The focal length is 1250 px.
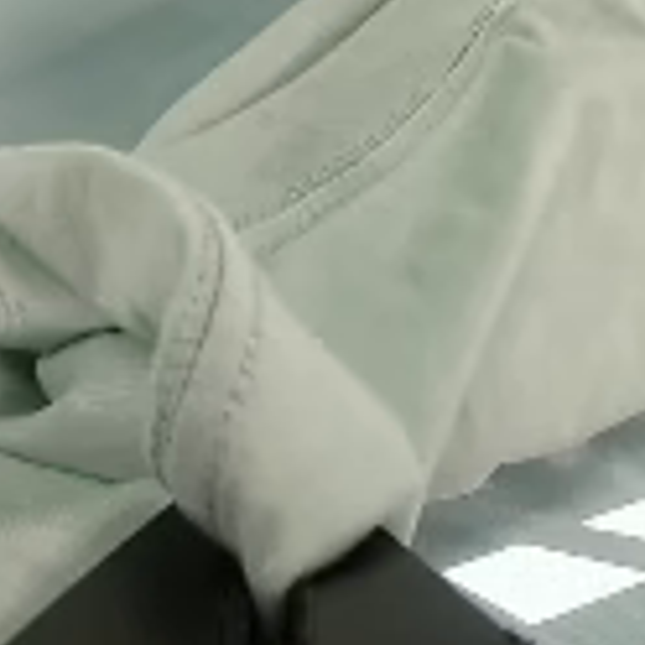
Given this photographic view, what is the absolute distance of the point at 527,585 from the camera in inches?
13.43

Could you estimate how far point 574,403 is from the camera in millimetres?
329

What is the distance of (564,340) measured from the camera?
0.322 m

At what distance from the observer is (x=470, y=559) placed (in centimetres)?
33.0

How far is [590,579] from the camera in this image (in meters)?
0.353

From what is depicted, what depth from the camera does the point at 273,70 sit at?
279 mm

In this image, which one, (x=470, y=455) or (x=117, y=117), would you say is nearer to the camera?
(x=117, y=117)

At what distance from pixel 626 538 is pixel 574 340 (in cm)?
7.0

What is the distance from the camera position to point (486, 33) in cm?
30.3

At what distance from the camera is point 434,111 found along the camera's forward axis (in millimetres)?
298

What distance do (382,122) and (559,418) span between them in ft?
0.305

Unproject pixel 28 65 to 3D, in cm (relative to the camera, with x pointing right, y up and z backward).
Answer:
(-5.9, 5.2, -25.1)

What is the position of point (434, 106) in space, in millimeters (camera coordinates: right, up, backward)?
(27, 51, -298)

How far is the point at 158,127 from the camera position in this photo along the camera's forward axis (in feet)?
0.876

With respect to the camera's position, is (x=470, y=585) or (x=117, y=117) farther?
(x=470, y=585)

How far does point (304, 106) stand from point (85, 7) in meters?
0.056

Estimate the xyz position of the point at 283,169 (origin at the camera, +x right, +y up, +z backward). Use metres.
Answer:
(-0.009, 0.035, -0.283)

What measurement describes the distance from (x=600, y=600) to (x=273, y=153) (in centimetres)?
16.4

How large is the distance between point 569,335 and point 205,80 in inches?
4.59

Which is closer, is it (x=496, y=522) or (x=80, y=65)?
(x=80, y=65)

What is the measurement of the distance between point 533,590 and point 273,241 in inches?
5.08
